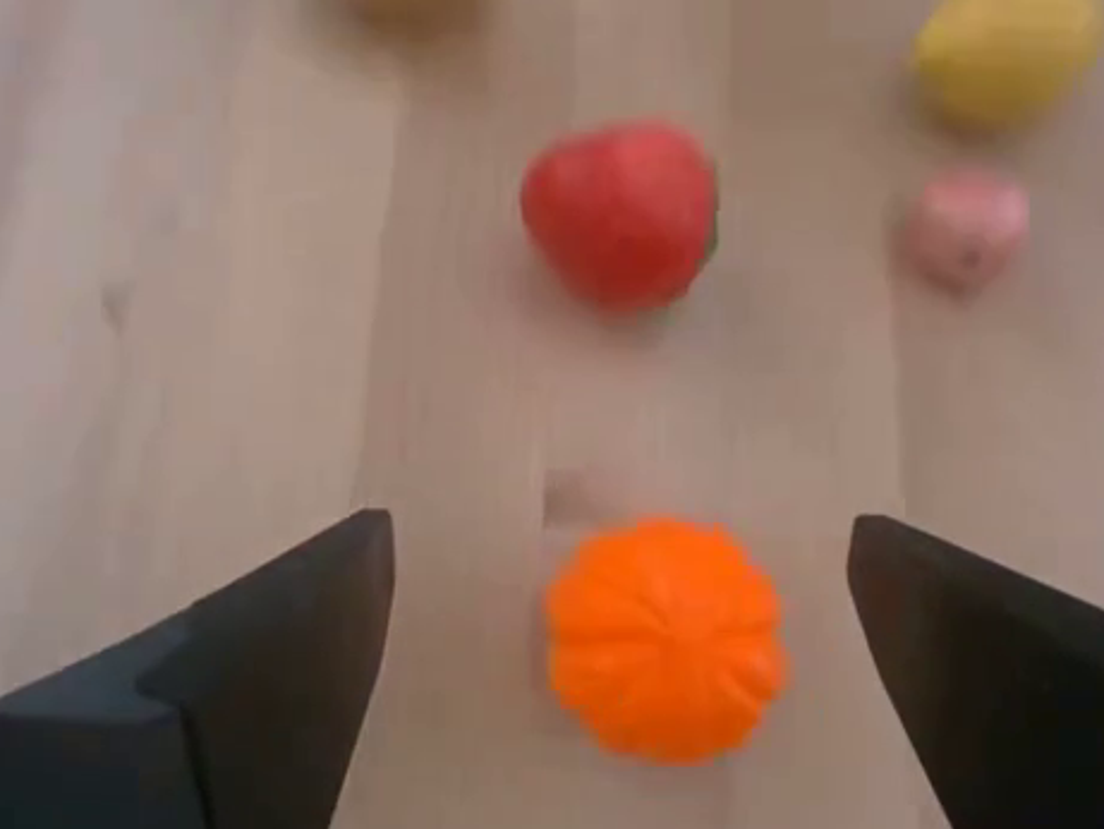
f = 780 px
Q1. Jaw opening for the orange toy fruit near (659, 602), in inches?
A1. The breadth of the orange toy fruit near (659, 602) is about 1.8 in.

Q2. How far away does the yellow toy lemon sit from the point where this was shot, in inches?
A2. The distance from the camera to the yellow toy lemon is 8.1 in.

